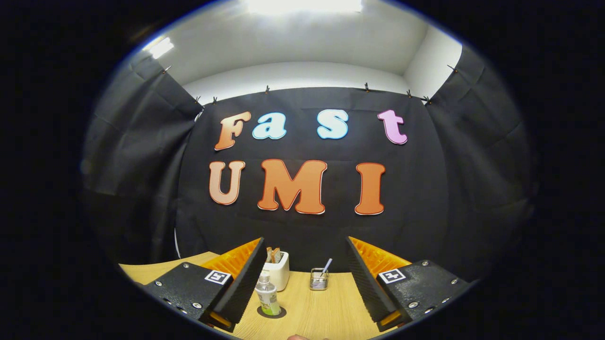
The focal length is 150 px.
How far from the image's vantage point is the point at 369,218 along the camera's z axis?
666 mm

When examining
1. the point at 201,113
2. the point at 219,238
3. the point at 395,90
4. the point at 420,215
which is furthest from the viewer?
the point at 395,90

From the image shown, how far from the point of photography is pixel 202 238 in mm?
765

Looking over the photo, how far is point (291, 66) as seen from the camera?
5.632ft

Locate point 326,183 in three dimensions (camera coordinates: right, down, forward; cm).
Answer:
(9.6, 4.0, 73.6)

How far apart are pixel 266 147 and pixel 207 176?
0.470 metres

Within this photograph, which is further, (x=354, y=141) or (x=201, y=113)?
(x=201, y=113)

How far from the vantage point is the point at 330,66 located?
1.658 metres

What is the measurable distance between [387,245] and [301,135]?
2.654 feet

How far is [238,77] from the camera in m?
1.767

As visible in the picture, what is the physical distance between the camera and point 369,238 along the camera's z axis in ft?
2.096

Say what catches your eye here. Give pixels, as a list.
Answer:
- wooden desk (321, 311)

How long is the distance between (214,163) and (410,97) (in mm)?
1562

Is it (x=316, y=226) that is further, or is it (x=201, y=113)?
(x=201, y=113)

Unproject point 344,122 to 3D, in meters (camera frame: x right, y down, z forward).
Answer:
(0.222, -0.355, 0.828)

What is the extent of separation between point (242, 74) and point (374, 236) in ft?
9.256

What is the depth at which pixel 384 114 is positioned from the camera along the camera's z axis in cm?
82.7

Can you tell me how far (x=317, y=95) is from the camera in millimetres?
931
